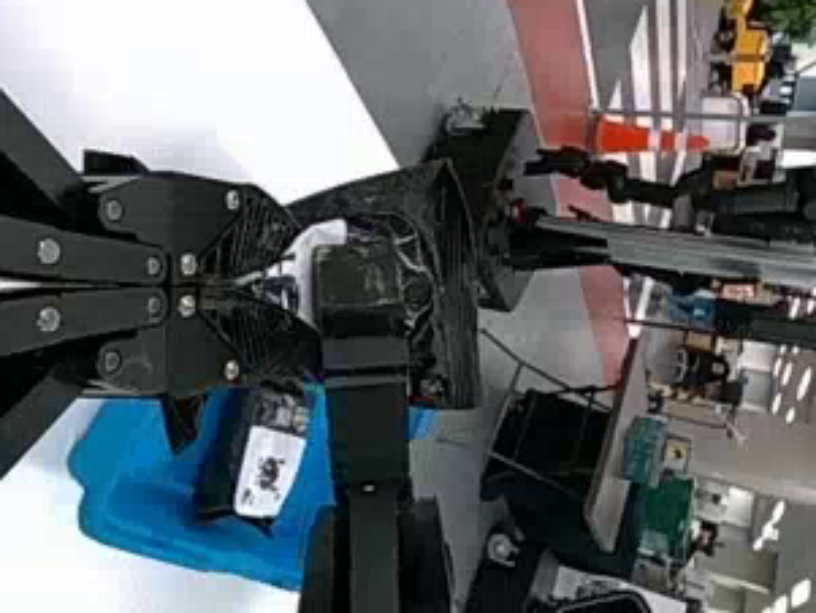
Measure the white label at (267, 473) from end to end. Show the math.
Real size ≈ 6.5 cm
Edge pixels: (257, 516), (278, 432)
Apparent size = √((278 − 257)² + (516 − 432)²) = 87 px
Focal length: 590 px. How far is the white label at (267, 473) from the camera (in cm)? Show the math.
Distance = focal length × real size ÷ apparent size = 590 × 6.5 ÷ 87 = 44.1 cm
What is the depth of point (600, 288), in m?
5.036
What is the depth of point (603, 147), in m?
3.944
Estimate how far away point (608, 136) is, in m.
3.888
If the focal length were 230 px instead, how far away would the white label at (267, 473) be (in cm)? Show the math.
Distance = focal length × real size ÷ apparent size = 230 × 6.5 ÷ 87 = 17.2 cm
